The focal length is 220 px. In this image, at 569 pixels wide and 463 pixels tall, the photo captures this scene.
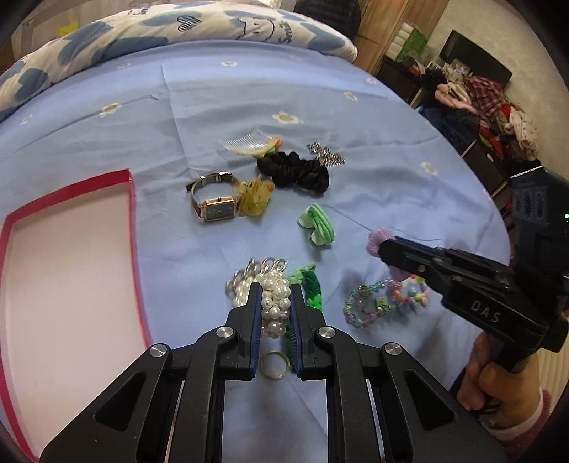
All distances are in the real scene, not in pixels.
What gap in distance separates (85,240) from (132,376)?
0.18 m

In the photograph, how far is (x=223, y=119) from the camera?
0.975 ft

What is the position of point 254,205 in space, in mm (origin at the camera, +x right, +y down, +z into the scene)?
(-19, -28, 210)

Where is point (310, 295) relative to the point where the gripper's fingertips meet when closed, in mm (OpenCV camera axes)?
(29, 14, 38)

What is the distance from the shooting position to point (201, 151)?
0.25 m

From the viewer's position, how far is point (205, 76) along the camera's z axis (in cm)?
37.4

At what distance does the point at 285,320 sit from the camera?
0.12m

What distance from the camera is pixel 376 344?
0.17m

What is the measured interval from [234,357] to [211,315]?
0.319ft

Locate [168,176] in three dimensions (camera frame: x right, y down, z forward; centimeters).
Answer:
(-12.0, -6.5, 22.2)

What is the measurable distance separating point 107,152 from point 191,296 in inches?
9.25

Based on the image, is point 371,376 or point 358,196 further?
point 358,196

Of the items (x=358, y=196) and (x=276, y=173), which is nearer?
(x=276, y=173)

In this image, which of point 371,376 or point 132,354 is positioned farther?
point 132,354

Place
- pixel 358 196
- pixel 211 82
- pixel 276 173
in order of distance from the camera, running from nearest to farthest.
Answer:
pixel 276 173 < pixel 358 196 < pixel 211 82

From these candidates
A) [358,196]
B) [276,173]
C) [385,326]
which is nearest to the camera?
[385,326]

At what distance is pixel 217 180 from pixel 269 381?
0.20 m

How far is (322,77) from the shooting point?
53.9 centimetres

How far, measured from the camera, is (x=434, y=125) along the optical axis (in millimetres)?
1254

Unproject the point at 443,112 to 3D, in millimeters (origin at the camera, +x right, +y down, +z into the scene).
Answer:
(1328, -955, 1131)

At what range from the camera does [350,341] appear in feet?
0.23

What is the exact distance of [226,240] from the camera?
199 millimetres

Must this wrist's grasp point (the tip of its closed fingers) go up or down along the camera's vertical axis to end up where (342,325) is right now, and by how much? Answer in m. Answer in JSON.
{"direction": "down", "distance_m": 0.045}

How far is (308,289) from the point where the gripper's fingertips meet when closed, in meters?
0.05

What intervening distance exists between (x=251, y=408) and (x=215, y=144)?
289 millimetres

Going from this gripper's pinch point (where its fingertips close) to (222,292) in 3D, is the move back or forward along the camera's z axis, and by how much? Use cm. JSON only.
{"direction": "forward", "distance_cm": 4.0}

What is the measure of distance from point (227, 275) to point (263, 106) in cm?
30.9
